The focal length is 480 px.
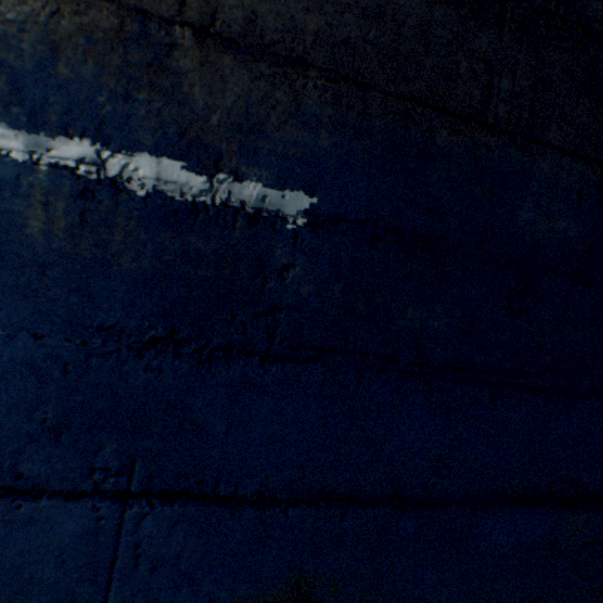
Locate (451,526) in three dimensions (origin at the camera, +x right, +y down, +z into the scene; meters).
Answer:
(0.40, 0.59, 1.27)

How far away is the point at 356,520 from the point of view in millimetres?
1200

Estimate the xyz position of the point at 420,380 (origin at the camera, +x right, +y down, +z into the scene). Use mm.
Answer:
(305, 196, 1198)

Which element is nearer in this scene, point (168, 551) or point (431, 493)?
point (168, 551)

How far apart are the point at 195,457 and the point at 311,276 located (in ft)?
1.55

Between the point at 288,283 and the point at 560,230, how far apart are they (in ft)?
2.54

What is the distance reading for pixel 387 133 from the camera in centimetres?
111

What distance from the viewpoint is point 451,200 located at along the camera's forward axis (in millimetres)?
1163

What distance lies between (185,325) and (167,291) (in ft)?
0.27

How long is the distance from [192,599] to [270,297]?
2.25 feet

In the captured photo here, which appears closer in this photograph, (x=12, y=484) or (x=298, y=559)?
(x=12, y=484)

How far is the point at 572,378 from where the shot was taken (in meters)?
1.31

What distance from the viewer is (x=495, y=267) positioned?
1.21 metres

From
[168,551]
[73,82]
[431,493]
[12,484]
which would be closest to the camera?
[73,82]

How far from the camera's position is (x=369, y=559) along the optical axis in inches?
48.0

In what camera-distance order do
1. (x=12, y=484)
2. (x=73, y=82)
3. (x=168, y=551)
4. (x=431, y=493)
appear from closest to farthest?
(x=73, y=82) < (x=12, y=484) < (x=168, y=551) < (x=431, y=493)

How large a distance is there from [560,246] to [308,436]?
2.78 feet

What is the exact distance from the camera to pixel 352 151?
1.09m

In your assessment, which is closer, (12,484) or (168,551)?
(12,484)

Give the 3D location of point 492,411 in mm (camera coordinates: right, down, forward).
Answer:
(513, 292, 1256)

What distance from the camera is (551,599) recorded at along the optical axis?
1368 mm

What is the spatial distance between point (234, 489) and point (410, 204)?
2.55 feet

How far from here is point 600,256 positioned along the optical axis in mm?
1285
